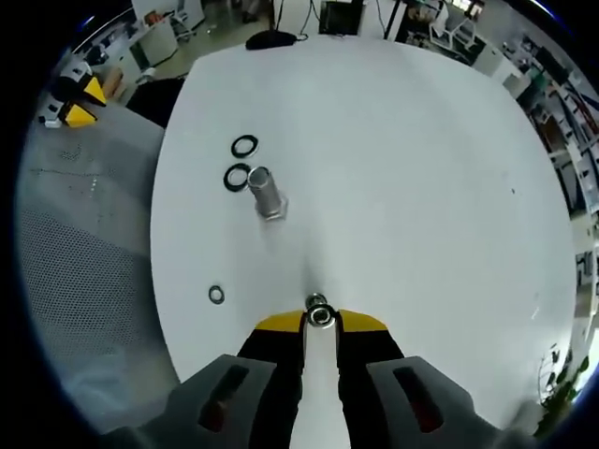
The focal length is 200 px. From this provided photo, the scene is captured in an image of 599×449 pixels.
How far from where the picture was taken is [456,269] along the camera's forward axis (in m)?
0.190

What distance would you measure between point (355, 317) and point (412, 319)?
4.96 inches

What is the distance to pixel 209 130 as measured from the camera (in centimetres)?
22.6

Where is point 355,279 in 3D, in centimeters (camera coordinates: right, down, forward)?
(4.0, 5.3, 18.5)

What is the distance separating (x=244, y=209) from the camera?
0.199m

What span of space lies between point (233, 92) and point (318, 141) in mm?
179

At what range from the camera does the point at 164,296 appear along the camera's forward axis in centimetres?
16.9

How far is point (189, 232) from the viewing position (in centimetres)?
19.0

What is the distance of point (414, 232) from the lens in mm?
199

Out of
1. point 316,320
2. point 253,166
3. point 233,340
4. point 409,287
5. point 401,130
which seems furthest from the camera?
point 401,130

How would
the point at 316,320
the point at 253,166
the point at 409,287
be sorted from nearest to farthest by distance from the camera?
the point at 316,320 → the point at 409,287 → the point at 253,166

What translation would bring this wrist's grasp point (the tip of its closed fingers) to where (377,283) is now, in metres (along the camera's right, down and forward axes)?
(0.052, 0.004, 0.057)

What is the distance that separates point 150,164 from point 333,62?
36.2 cm

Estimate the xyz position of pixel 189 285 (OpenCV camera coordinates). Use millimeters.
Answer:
(-133, 66, 175)

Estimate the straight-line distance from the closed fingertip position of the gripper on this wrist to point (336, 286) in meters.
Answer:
0.056

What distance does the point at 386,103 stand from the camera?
0.250 metres

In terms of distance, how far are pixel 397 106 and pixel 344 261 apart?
0.250 meters

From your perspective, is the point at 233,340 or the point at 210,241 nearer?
the point at 233,340

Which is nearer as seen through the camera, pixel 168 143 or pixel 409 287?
pixel 409 287

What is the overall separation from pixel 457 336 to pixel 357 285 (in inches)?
6.25

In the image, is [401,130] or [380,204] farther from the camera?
[401,130]

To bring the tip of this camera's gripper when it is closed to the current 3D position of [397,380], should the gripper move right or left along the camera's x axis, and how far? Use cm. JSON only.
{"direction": "right", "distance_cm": 1.6}

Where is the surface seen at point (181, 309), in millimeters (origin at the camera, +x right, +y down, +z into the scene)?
(-146, 93, 168)

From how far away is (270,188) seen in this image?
14.4cm

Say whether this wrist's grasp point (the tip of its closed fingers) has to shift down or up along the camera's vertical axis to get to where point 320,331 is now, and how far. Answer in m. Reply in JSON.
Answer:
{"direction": "down", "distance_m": 0.047}

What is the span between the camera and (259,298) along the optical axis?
0.177m

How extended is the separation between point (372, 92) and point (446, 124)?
0.455 feet
